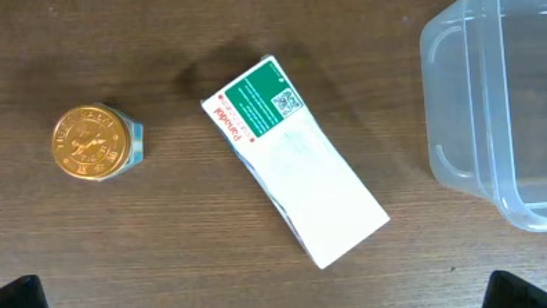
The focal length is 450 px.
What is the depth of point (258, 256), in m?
0.291
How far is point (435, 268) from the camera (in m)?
0.300
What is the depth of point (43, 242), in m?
0.281
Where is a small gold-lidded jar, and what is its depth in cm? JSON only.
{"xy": [97, 136], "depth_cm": 23.3}
